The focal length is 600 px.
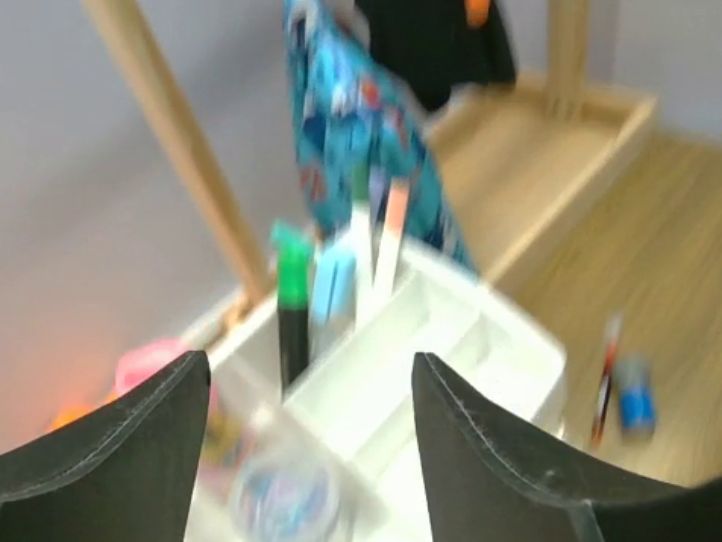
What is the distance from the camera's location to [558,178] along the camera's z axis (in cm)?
78.7

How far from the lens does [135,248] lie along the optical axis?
0.678m

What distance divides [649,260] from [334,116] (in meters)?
0.422

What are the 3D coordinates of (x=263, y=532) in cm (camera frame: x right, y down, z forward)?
(-5.2, 13.9, 30.8)

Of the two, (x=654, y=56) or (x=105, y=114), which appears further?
(x=654, y=56)

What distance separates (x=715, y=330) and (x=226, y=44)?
591 mm

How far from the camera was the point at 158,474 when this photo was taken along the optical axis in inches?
4.01

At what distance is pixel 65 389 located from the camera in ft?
2.228

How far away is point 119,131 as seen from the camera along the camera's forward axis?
614 millimetres

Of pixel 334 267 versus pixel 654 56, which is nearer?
pixel 334 267

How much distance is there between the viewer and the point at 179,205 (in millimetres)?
699

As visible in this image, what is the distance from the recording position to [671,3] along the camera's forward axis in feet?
2.454

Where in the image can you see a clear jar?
[288, 501]

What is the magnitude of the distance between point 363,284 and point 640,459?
0.320 meters

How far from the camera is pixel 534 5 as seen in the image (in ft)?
2.833

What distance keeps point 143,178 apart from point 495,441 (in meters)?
0.634

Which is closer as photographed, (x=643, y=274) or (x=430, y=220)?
(x=430, y=220)

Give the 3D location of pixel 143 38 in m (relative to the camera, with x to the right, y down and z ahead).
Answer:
(-0.135, -0.144, 0.365)

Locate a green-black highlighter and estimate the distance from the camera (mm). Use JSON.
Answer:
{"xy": [293, 310], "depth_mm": 370}
